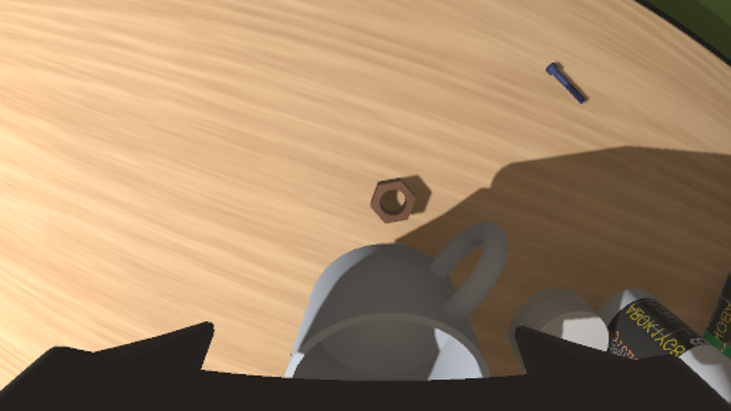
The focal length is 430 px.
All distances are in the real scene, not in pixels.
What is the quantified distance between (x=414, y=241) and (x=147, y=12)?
0.620 ft

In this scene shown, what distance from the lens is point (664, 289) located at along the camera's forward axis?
8.88 inches

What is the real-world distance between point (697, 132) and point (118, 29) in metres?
0.34

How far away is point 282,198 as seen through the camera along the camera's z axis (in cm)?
21.6

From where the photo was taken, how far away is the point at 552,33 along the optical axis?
7.60 inches

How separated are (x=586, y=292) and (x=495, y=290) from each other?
58 mm

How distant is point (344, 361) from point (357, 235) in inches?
2.97

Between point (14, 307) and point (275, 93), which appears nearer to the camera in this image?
point (275, 93)

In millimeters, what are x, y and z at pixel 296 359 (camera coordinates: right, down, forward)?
(-26, 58, 153)

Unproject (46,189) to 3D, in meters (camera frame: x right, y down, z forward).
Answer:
(-0.200, -0.008, 0.218)

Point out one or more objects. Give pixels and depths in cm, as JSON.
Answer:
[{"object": "bottle", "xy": [667, 334], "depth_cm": 17.3}, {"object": "nut", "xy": [393, 214], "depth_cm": 21.0}, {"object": "cylinder", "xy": [561, 319], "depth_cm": 19.7}, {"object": "mug", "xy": [398, 295], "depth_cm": 16.1}, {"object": "bolt", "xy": [563, 81], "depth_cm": 19.4}]

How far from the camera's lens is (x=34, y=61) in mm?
199

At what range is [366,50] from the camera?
19.8 centimetres

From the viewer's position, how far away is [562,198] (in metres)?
0.21

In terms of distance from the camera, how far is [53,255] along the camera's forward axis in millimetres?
229

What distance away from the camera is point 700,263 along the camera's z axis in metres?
0.22
